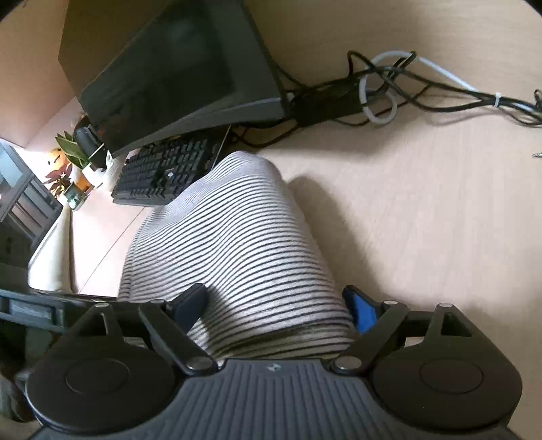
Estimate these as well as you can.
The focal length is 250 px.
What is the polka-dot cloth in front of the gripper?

The cloth is striped, not polka-dot.

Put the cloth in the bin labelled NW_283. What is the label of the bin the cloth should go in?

NW_283

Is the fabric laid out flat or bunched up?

Bunched up

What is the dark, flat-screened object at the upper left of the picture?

A monitor

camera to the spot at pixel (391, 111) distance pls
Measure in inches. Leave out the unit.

10.8

